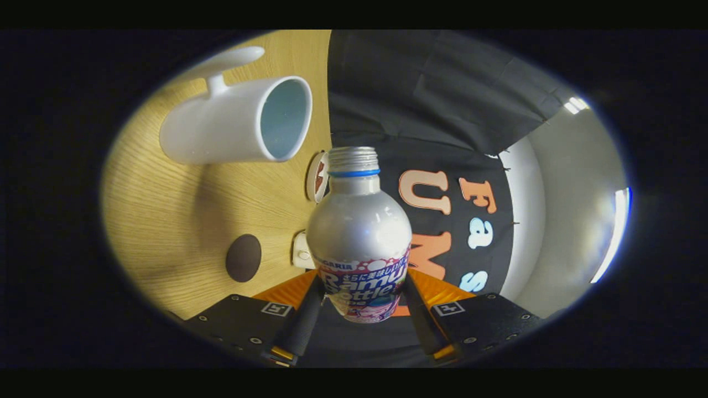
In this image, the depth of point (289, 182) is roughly 14.8 inches.
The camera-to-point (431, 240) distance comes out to 31.9 inches.
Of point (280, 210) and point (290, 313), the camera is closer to point (290, 313).
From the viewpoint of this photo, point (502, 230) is 33.7 inches away.
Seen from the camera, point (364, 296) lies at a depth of 4.1 inches.
